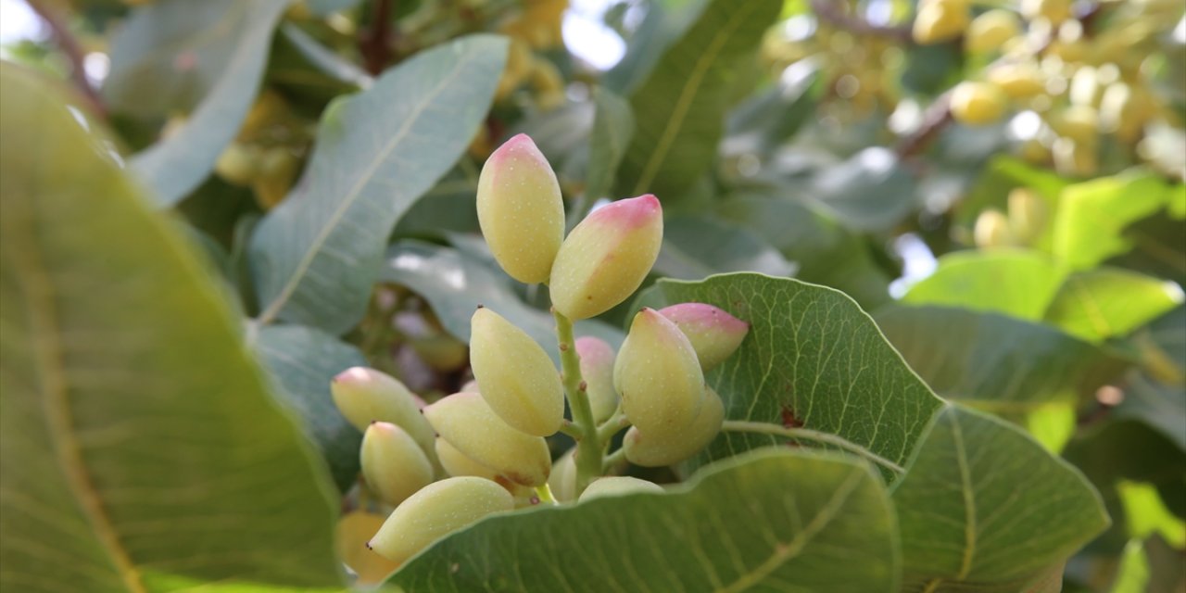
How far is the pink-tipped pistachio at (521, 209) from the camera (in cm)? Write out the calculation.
Edges: (507, 140), (539, 284)
Real span ≈ 2.1 cm
Apparent span = sqrt((539 - 507)^2 + (284 - 140)^2) = 148 px
Focal length ≈ 1780 px
Distance = focal length * real span / apparent span = 1780 * 2.1 / 148 = 25.3 cm
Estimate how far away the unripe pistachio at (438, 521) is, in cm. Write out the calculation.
Edges: (367, 547), (500, 484)
Real span ≈ 2.1 cm
Apparent span = sqrt((500 - 367)^2 + (547 - 484)^2) = 147 px
Distance = focal length * real span / apparent span = 1780 * 2.1 / 147 = 25.4 cm
